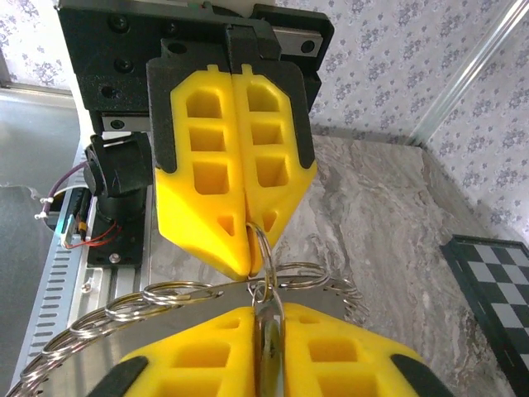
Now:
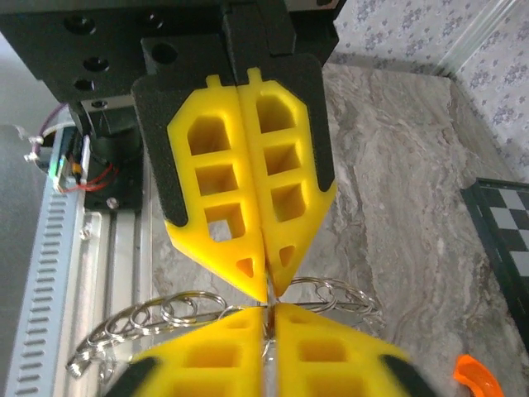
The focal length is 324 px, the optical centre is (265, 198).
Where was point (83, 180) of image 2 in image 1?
[87, 237]
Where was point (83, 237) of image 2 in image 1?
[83, 291]
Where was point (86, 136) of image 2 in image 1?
[93, 197]
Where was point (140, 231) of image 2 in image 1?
[139, 285]
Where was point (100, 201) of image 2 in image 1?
[102, 256]
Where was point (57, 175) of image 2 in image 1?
[63, 232]
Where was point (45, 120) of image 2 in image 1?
[56, 183]
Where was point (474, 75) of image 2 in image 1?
[441, 145]
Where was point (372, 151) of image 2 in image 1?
[356, 211]
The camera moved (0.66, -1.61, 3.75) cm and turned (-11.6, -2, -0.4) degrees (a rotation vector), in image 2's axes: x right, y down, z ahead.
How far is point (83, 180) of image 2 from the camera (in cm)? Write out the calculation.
In image 1: (87, 237)
Lens distortion: small
Corrected for the turn = (87, 237) rotated by (11.6, 2, 0.4) degrees = (102, 170)
Shift in x = 102 − 83 = 19 px
Pixels from centre = 102 − 265 = -163 px
Depth = (focal length × move right − pixels from centre × move ahead) ÷ shift = (324 × 0.66 − (-163) × 3.75) ÷ 19 = (213.84 − (-611.25)) ÷ 19 = 825.09 ÷ 19 = 43.4 cm
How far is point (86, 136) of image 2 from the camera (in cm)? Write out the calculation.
In image 1: (93, 197)
Lens distortion: small
Corrected for the turn = (93, 197) rotated by (11.6, 2, 0.4) degrees = (104, 130)
Shift in x = 104 − 86 = 18 px
Pixels from centre = 104 − 265 = -161 px
Depth = (focal length × move right − pixels from centre × move ahead) ÷ shift = (324 × 0.66 − (-161) × 3.75) ÷ 18 = (213.84 − (-603.75)) ÷ 18 = 817.59 ÷ 18 = 45.4 cm
